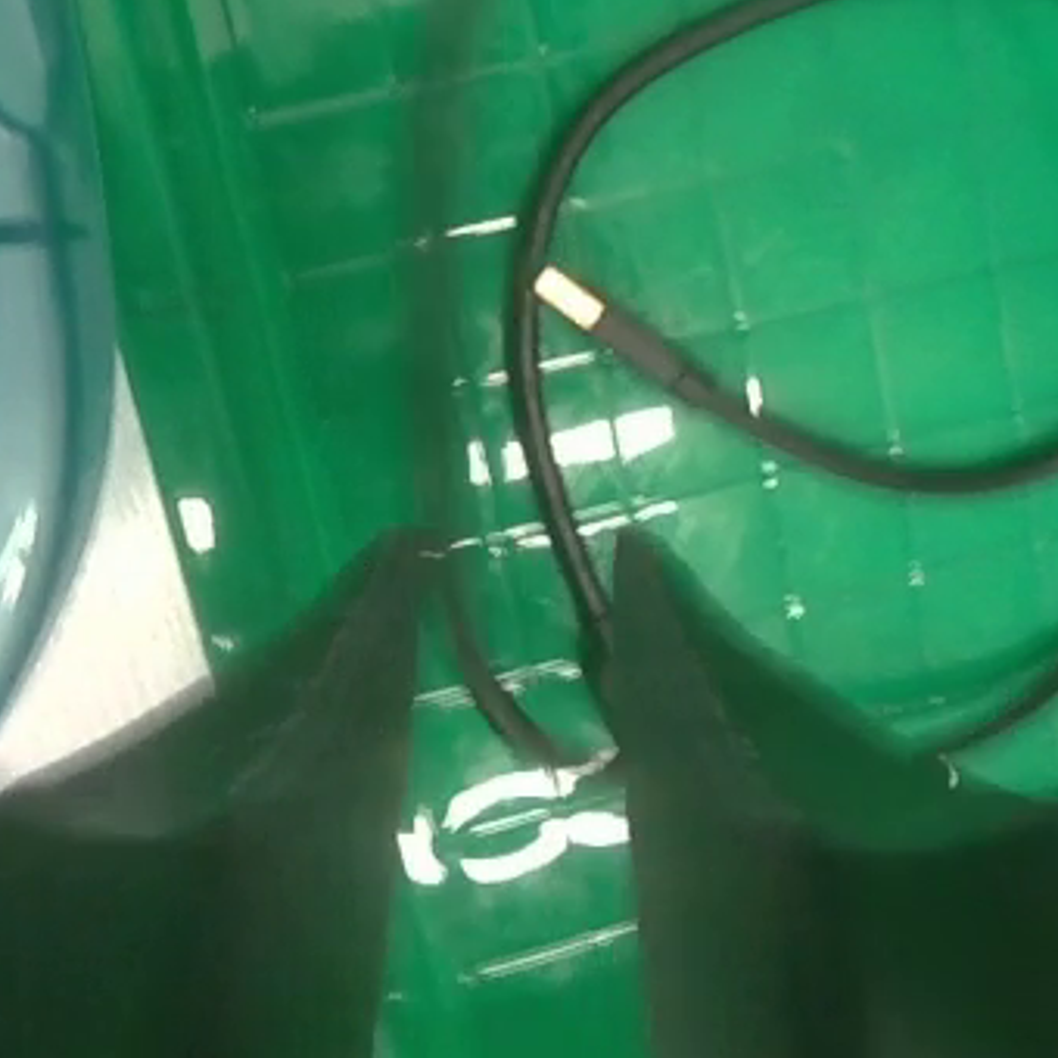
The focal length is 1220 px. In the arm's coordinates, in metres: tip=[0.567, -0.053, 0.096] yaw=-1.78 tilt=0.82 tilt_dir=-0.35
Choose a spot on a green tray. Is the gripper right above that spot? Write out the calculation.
Green tray: pixel (919, 206)
Going straight down, the gripper lands at: (450, 504)
Error right in the image: about 0.090 m
Error up in the image: about 0.055 m
Image right, in the arm's axes = (cos(yaw), sin(yaw)) = (cos(-1.78), sin(-1.78)) = (-0.208, -0.978)
Image up, in the arm's axes = (-sin(yaw), cos(yaw)) = (0.978, -0.208)
Move = error right * image right + error up * image up = 0.090 * (-0.208, -0.978) + 0.055 * (0.978, -0.208) = (0.035, -0.099) m
New position = tip + move = (0.567, -0.053) + (0.035, -0.099) = (0.602, -0.152) m
Distance to move = sqrt(0.035^2 + (-0.099)^2) = 0.105 m
Lined up (within 0.02 m)? 0.105 >= 0.02, so no
